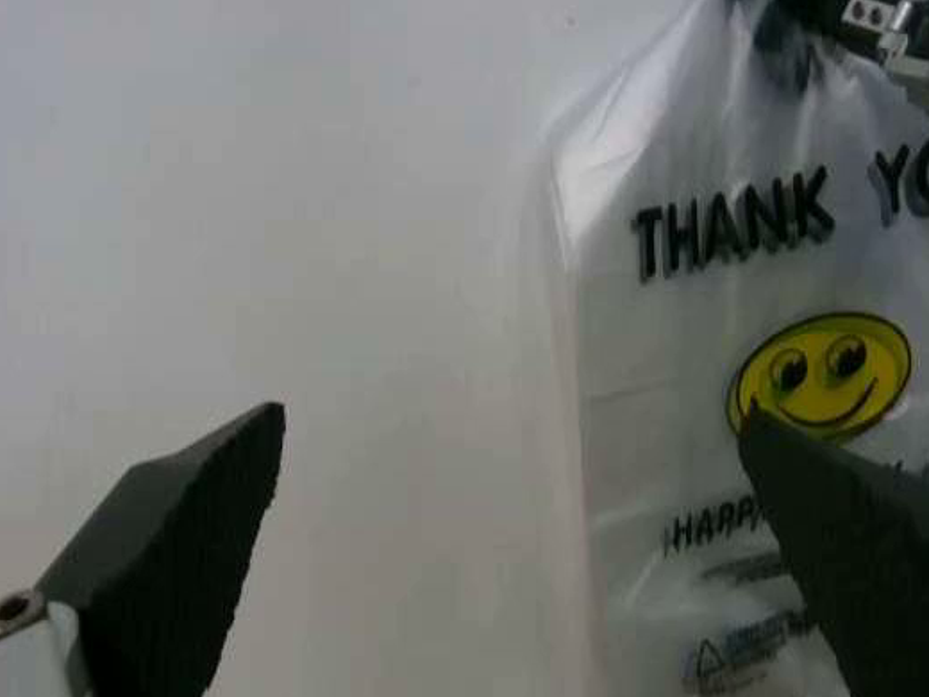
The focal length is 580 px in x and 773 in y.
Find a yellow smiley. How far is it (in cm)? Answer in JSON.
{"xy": [835, 370], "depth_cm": 36.2}
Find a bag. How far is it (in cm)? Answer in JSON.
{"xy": [779, 240], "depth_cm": 35.5}
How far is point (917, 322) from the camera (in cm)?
35.7
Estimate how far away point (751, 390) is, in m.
0.367
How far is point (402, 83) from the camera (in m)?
0.344
